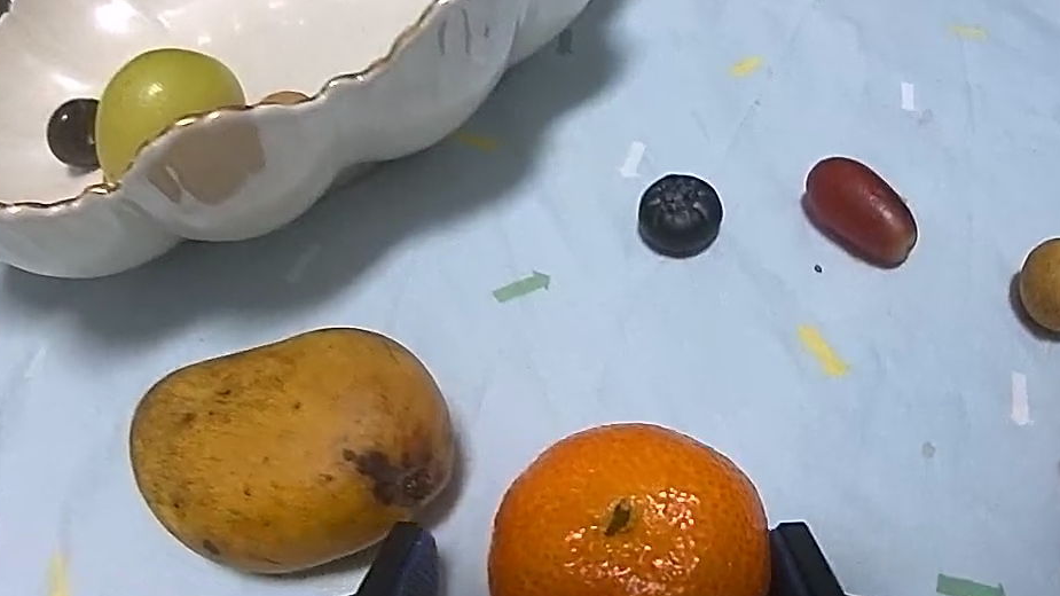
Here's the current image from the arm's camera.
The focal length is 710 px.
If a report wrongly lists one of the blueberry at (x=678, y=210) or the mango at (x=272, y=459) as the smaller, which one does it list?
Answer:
the mango
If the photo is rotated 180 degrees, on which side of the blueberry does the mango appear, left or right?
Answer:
right
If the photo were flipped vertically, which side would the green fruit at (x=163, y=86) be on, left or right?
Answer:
left
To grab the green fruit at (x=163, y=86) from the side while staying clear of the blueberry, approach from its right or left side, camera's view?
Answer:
left
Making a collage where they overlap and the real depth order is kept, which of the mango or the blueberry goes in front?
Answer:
the mango
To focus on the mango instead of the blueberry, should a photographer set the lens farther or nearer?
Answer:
nearer
